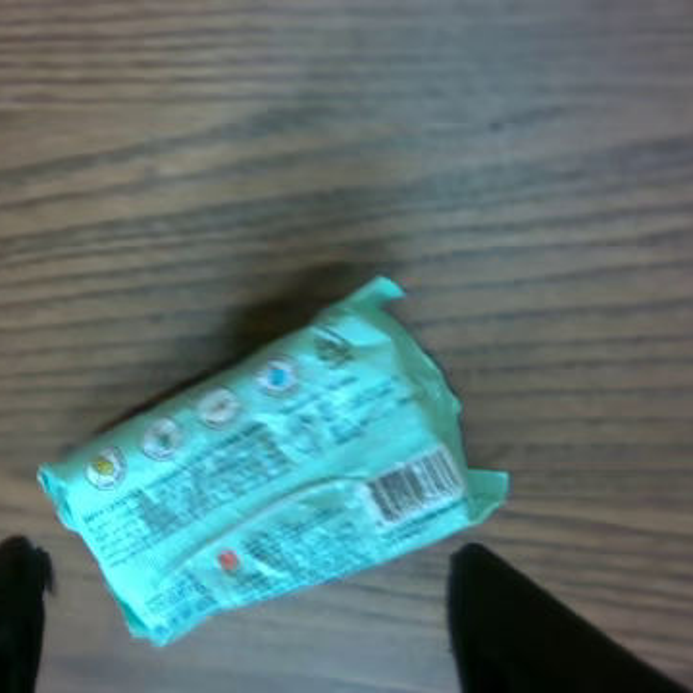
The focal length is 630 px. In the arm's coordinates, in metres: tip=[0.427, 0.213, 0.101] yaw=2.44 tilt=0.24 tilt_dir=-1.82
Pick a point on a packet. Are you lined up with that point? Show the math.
Packet: pixel (287, 478)
Spot straight below the gripper: (294, 405)
Error right in the picture: about -0.001 m
Error up in the picture: about -0.022 m
Picture right, in the arm's axes = (cos(yaw), sin(yaw)) = (cos(2.44), sin(2.44)) = (-0.764, 0.645)
Picture up, in the arm's axes = (-sin(yaw), cos(yaw)) = (-0.645, -0.764)
Move = error right * picture right + error up * picture up = -0.001 * (-0.764, 0.645) + (-0.022) * (-0.645, -0.764) = (0.015, 0.016) m
New position = tip + move = (0.427, 0.213) + (0.015, 0.016) = (0.442, 0.229) m
Length of the move = sqrt(0.015^2 + 0.016^2) = 0.022 m
Lined up (within 0.02 m)? 0.022 >= 0.02, so no
